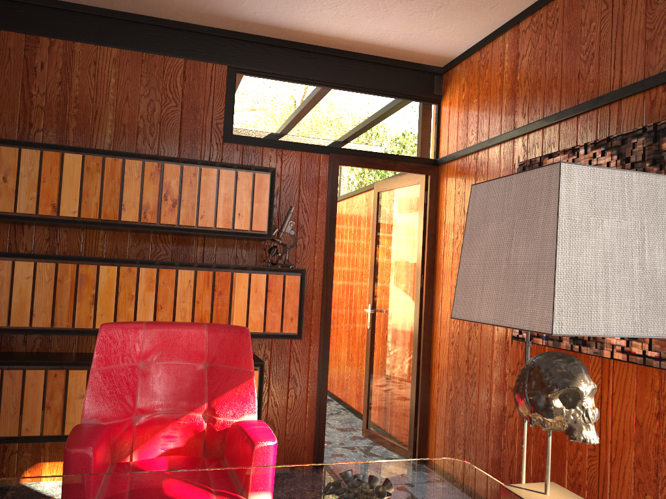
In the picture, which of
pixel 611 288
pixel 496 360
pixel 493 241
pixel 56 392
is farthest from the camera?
pixel 496 360

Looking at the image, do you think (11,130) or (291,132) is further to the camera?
(291,132)

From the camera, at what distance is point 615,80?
233 centimetres

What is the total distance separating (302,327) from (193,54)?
1690 mm

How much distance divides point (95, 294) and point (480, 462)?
2.19 metres

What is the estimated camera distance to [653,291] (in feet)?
3.10

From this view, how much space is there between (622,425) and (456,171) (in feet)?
5.94

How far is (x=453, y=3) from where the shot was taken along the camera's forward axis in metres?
2.91

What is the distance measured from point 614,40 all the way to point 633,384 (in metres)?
1.37

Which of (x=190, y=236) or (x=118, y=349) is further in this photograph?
(x=190, y=236)

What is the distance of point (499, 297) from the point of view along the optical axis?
1.02m

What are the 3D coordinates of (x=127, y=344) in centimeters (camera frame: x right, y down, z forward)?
(-76, 35, 213)

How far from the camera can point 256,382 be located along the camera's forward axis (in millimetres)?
3062

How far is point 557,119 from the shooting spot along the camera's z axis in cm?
264

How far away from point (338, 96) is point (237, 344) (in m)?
1.97

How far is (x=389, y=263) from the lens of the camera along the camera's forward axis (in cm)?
415

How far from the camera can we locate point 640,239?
3.12ft

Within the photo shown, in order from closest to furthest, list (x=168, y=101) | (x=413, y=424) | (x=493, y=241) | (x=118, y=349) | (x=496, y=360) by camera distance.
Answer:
(x=493, y=241), (x=118, y=349), (x=496, y=360), (x=168, y=101), (x=413, y=424)

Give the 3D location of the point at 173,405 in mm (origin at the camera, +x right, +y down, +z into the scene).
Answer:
(-608, 595, 2195)

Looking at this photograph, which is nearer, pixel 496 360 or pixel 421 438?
pixel 496 360

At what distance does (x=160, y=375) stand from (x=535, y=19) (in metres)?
2.43

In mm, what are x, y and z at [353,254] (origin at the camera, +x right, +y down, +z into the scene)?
(188, 45, 5285)

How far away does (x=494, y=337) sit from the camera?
3.04 m
